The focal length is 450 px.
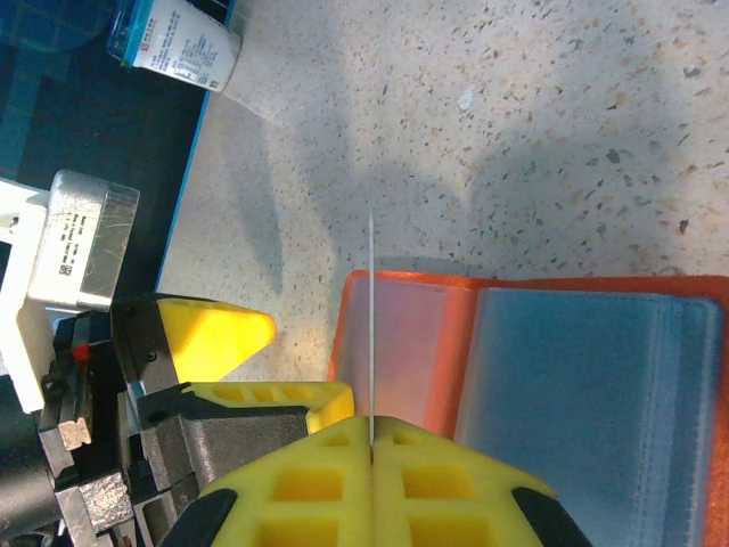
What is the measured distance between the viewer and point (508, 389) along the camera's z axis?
0.116 m

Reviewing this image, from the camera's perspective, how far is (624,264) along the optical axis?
0.393 feet

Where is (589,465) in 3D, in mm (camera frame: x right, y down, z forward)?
(48, 40, 95)

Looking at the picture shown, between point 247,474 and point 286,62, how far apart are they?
356mm

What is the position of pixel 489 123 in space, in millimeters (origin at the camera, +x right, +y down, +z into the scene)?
(47, -59, 170)

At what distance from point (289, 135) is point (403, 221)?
0.528 feet

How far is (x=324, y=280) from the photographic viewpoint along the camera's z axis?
241 mm

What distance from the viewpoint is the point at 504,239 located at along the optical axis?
15.3 cm

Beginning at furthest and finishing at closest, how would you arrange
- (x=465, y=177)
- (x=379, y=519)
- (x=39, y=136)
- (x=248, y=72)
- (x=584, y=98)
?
(x=39, y=136), (x=248, y=72), (x=465, y=177), (x=584, y=98), (x=379, y=519)

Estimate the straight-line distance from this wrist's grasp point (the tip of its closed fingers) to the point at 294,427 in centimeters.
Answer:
5.0

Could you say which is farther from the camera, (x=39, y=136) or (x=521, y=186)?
(x=39, y=136)

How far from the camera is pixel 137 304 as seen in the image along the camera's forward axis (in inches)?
8.64

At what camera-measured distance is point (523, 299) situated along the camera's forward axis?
0.118 m

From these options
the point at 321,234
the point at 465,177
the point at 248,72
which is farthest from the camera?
the point at 248,72

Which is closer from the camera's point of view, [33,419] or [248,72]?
[33,419]

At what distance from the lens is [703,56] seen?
0.115m

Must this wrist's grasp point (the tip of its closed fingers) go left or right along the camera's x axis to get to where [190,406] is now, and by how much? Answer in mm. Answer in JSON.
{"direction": "left", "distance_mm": 52}

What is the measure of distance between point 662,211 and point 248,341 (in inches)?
8.00

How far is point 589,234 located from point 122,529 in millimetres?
166

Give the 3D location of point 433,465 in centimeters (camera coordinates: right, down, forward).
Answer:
(1.1, 3.0, 7.1)

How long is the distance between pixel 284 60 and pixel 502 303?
32.0cm

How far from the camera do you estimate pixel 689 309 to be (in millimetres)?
88

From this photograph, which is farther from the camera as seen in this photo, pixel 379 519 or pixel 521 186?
pixel 521 186

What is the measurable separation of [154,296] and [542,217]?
0.196 m

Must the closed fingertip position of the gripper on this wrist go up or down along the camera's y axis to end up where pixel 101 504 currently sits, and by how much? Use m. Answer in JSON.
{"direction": "down", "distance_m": 0.032}

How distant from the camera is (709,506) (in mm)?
84

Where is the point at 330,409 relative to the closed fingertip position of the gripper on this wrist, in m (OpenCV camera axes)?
(-0.013, 0.010, 0.057)
